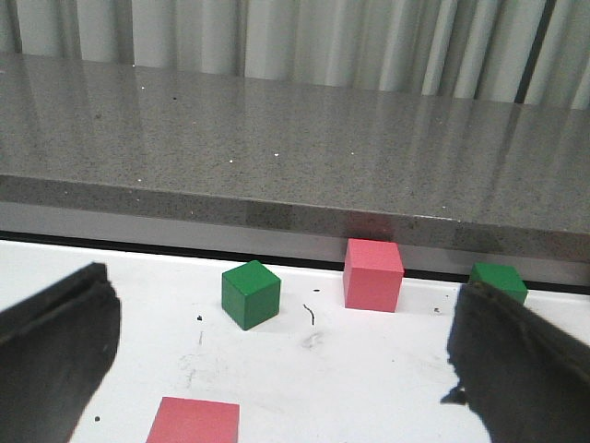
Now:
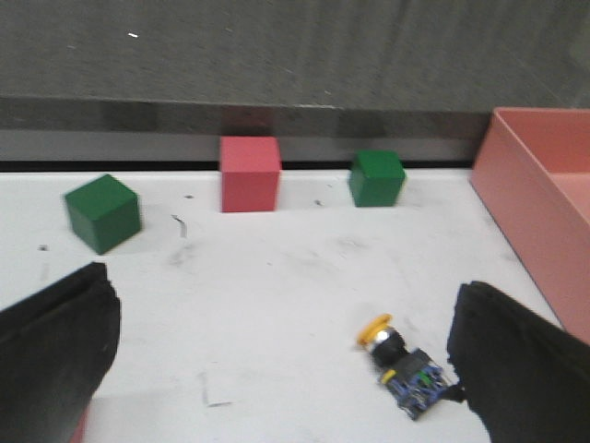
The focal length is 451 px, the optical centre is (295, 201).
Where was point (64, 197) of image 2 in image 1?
[222, 275]
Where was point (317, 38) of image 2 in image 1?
[430, 163]
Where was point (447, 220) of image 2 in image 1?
hidden
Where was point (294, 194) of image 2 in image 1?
[413, 299]
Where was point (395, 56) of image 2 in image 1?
[505, 181]
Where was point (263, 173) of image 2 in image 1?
[386, 271]
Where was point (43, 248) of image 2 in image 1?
[200, 318]
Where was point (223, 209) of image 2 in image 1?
[347, 305]
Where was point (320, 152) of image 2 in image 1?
[436, 261]
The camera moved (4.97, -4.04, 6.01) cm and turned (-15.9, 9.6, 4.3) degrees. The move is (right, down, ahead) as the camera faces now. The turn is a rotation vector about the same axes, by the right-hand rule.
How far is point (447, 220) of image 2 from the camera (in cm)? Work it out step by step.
In image 1: hidden, so can't triangulate
Depth by eye ≈ 52.5 cm
